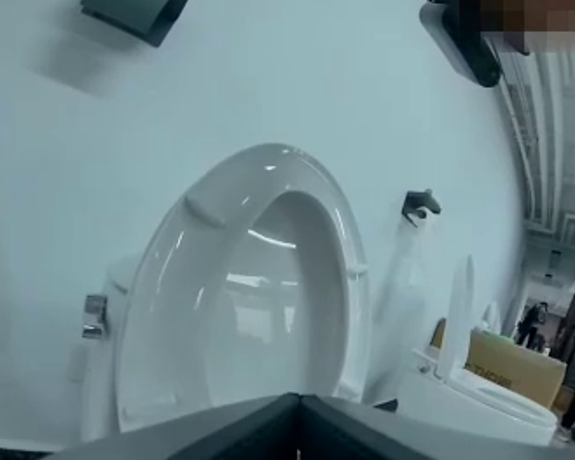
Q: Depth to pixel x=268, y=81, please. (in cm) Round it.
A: Its depth is about 61 centimetres.
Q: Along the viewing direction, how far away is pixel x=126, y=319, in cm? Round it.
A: Around 20 centimetres.
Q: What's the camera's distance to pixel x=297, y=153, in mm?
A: 349 millimetres, roughly.
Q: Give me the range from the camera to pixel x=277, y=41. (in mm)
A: 611 millimetres from the camera.
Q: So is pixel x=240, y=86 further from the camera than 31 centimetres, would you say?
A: Yes
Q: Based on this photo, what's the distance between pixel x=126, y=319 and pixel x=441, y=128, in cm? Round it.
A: I get 144 centimetres.
